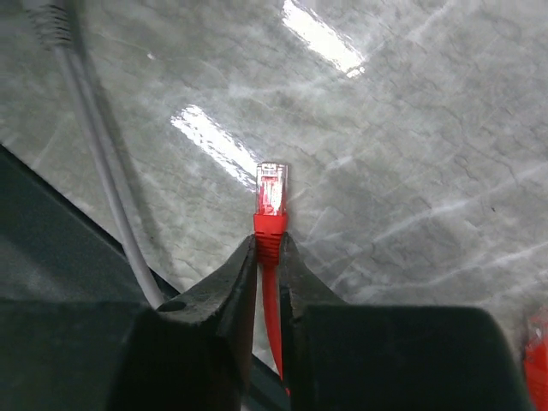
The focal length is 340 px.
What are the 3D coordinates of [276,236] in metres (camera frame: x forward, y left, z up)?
(0.143, 0.002, -0.014)

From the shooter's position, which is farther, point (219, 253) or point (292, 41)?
point (219, 253)

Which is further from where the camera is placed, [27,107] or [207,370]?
[27,107]

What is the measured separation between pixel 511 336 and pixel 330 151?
0.112 m

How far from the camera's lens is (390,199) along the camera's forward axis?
5.54 inches

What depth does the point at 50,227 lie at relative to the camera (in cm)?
16.6

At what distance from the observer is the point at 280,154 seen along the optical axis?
0.474 feet

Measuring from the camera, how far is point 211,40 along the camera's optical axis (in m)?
0.140

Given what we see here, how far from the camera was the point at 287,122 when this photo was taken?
0.141 metres

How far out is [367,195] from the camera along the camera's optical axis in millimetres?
142

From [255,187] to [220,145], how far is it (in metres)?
0.024

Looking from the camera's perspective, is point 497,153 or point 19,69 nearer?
point 497,153

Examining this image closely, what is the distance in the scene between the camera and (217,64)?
0.464ft

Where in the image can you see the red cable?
(271, 295)

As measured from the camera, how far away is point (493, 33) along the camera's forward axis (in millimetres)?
124

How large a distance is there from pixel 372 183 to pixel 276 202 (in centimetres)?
4.1

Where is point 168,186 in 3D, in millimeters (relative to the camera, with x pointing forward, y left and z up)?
(155, 52, 8)

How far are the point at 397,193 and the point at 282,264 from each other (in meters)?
0.062
